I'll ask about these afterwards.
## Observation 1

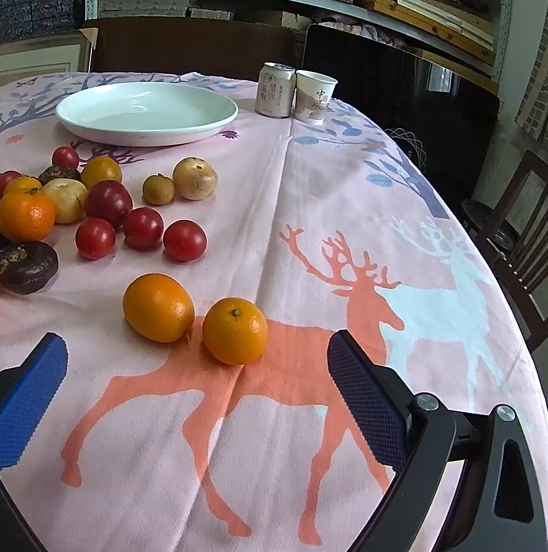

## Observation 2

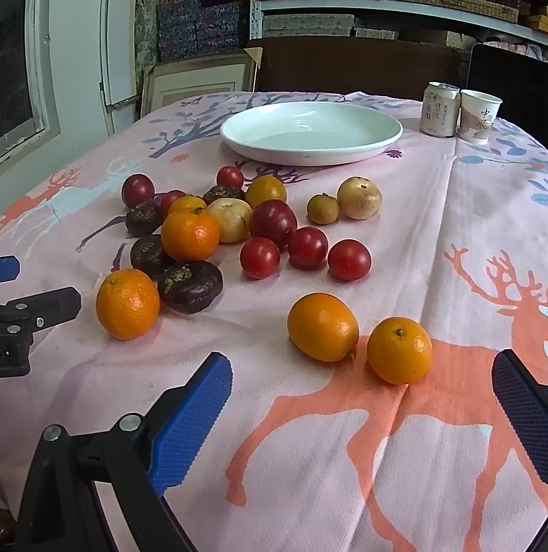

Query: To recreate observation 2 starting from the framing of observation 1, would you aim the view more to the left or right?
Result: Left.
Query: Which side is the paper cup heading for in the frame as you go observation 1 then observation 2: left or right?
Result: Right.
